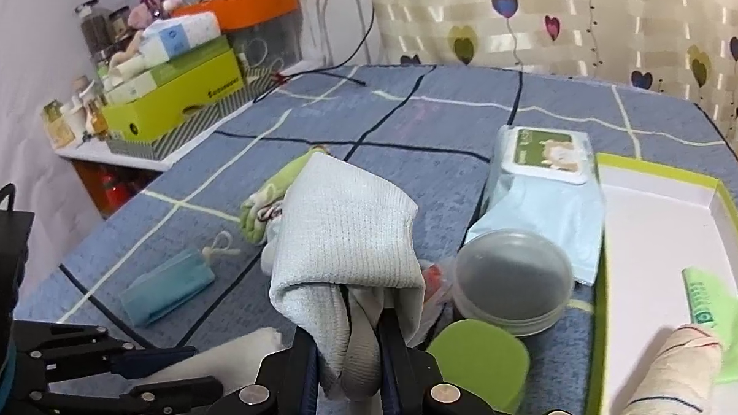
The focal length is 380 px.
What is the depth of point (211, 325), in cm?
27.3
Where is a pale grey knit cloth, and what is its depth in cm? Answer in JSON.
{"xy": [346, 228], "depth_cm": 11.4}
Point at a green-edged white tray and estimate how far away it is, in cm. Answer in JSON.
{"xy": [656, 220], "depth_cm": 25.6}
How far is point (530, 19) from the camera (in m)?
0.527
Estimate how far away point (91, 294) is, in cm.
33.0
